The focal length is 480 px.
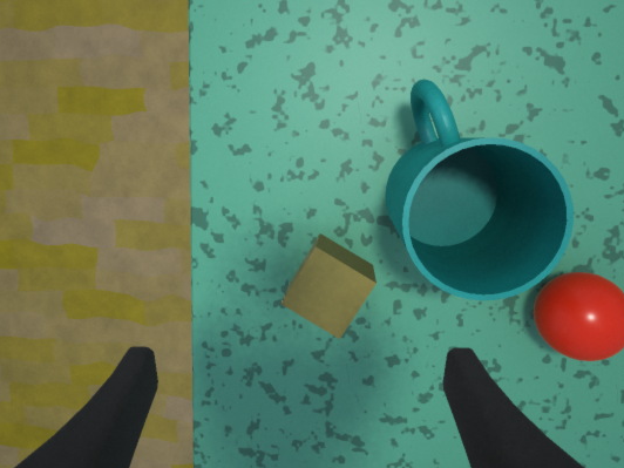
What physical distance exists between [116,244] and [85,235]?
0.252ft

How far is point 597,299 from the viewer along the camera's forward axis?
29.5 cm

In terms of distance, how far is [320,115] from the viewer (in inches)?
13.18

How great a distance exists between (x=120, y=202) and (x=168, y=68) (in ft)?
1.024

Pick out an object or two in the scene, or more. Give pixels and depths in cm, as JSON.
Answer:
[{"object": "cube", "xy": [330, 286], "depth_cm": 31.2}, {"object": "ball", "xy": [584, 316], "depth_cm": 29.4}, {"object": "mug", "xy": [476, 207], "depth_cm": 33.5}]

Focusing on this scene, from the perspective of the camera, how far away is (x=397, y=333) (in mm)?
362

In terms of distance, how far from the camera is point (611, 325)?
0.292m

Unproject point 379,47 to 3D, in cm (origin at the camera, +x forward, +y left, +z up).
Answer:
(32.3, -4.6, 12.7)

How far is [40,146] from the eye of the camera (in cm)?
104.8

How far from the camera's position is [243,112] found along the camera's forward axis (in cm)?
33.8

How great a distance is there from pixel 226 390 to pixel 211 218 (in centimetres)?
13.7

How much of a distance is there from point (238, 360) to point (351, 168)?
0.564 feet

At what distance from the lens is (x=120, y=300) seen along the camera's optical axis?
1.105m

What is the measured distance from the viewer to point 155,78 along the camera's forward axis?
0.999 metres

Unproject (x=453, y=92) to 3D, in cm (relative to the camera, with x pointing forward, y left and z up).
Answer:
(32.5, -9.6, 9.6)
